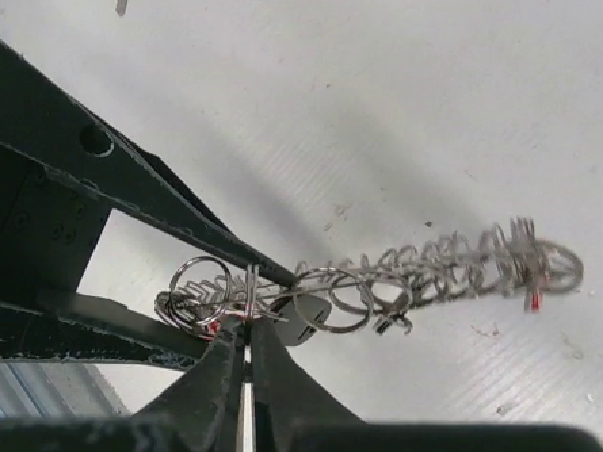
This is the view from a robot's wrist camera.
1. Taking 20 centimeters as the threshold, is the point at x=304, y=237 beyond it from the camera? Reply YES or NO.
YES
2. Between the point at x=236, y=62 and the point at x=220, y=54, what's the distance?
about 1.5 centimeters
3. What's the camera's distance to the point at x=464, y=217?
about 31.8 centimeters
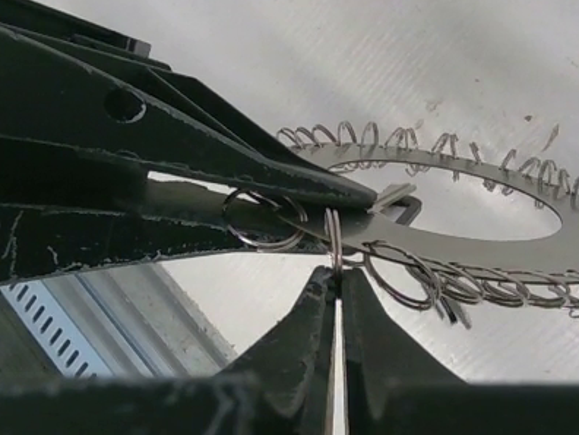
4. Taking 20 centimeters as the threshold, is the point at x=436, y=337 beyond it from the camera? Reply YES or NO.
YES
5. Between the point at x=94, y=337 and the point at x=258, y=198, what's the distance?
about 31.1 centimeters
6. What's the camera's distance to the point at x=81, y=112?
about 12.9 centimeters
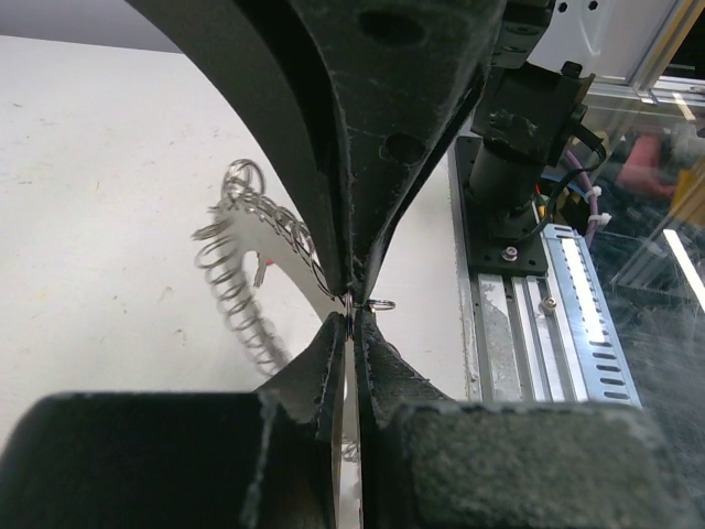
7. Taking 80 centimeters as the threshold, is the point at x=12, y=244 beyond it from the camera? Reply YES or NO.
NO
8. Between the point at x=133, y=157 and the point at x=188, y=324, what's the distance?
about 22.4 centimeters
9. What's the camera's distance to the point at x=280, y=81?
about 6.7 centimeters
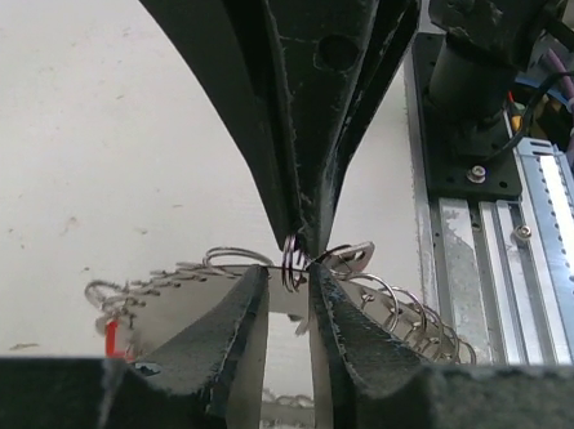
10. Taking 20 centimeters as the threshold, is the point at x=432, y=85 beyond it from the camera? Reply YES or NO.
YES
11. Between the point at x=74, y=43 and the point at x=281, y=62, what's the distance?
about 42.6 centimeters
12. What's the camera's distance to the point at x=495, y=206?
about 37.2 centimeters
